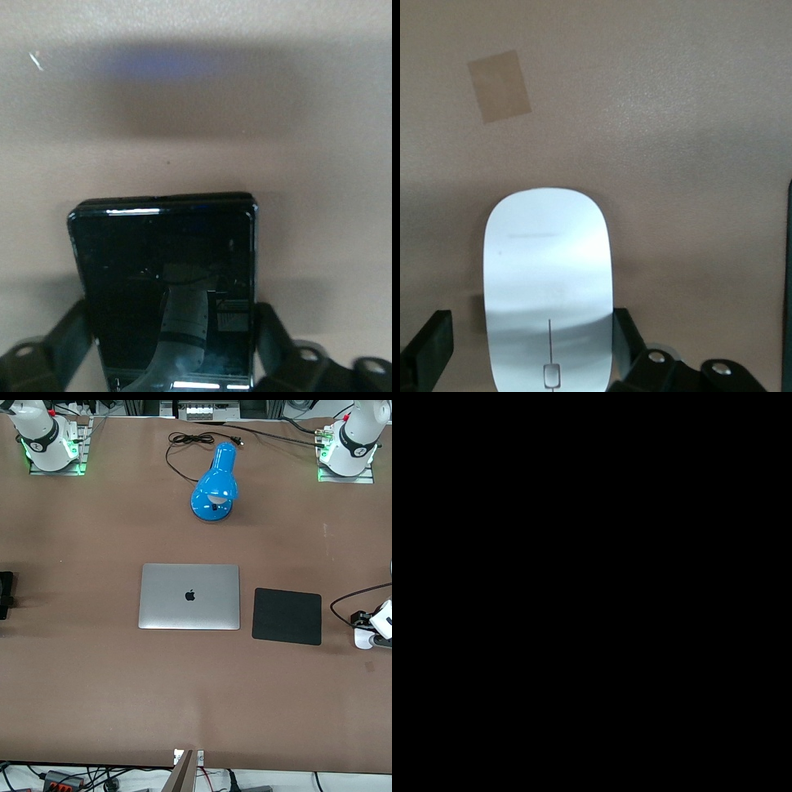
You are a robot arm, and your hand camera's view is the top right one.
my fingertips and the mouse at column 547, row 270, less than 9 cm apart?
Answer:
Yes.
